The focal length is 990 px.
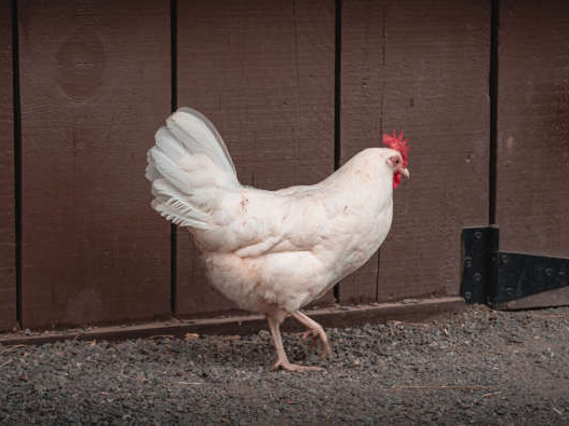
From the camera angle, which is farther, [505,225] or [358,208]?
[505,225]

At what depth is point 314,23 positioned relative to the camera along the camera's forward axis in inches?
175

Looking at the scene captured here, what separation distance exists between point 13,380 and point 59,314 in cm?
53

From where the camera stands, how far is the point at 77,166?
416cm

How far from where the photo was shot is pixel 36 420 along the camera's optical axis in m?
3.26

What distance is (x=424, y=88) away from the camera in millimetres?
4663

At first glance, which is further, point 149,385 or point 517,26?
point 517,26

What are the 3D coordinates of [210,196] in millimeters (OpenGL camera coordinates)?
(-283, 62, -3783)

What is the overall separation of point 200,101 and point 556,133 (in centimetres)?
181

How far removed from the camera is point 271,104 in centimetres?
443

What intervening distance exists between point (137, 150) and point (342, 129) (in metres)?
0.95

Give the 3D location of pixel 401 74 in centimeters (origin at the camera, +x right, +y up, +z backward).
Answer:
(54, 64, -462)

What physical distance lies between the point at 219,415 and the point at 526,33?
2.54 meters

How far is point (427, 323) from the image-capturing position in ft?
15.7

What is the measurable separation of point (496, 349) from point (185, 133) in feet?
5.55

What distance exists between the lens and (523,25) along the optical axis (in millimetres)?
4774

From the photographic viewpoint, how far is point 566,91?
4892 millimetres

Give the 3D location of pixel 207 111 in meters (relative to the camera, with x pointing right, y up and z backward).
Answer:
(-0.33, 0.44, -4.33)

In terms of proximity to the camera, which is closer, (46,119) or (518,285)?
(46,119)

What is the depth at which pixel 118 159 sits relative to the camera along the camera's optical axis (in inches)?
166

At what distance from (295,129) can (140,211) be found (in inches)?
31.1
